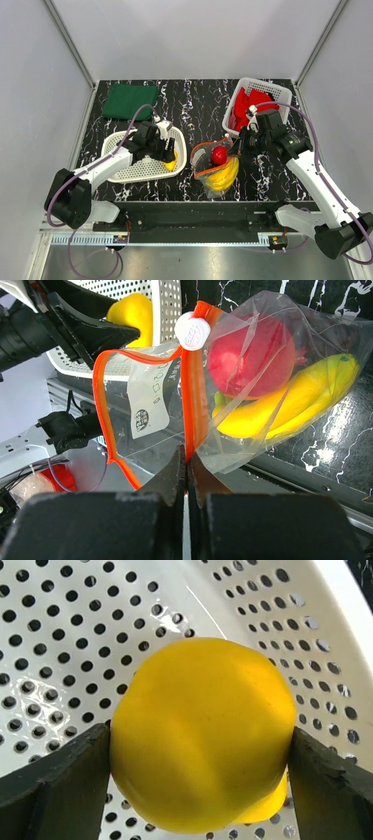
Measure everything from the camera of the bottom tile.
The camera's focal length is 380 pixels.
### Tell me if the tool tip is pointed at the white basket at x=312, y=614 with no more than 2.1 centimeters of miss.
nope

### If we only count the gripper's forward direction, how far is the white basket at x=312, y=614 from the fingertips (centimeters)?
3.7 centimeters

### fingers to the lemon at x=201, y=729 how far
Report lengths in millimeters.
25 millimeters

